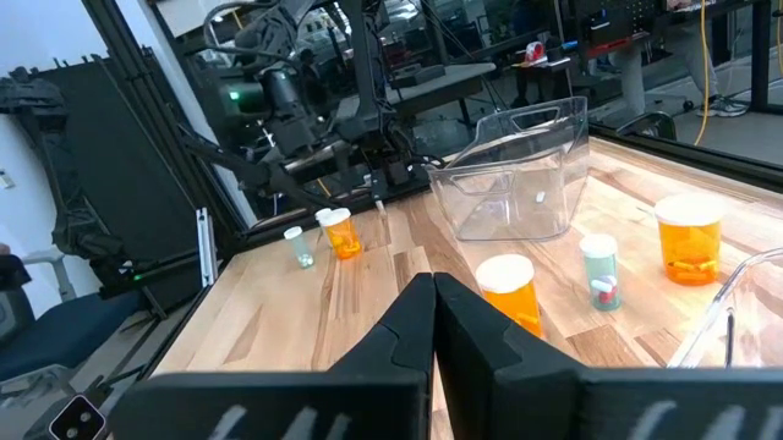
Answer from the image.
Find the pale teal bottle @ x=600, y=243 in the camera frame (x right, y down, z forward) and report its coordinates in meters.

(0.162, 0.020, 0.319)

